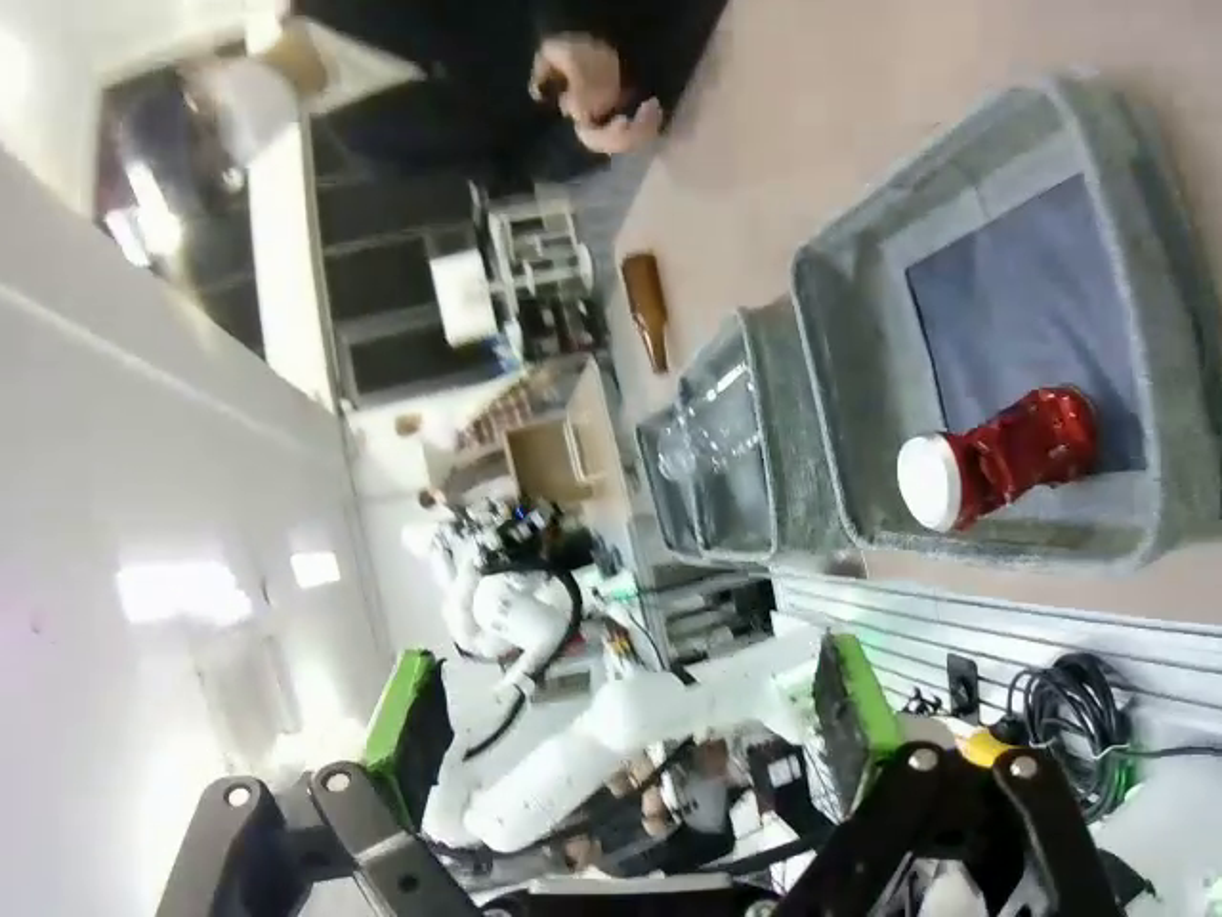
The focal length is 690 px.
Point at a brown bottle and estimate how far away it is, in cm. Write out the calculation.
Pixel: (646, 304)
Edges: (636, 255), (662, 373)
Apparent size = sqrt((662 - 636)**2 + (373 - 255)**2) = 121 px
Actual size ~ 19.1 cm
Distance from the camera = focal length * actual size / apparent size = 690 * 19.1 / 121 = 108.9 cm
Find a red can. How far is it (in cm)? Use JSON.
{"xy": [957, 476], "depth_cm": 30.0}
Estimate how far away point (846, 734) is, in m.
0.122
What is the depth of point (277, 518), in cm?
389.2
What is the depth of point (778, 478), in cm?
55.0
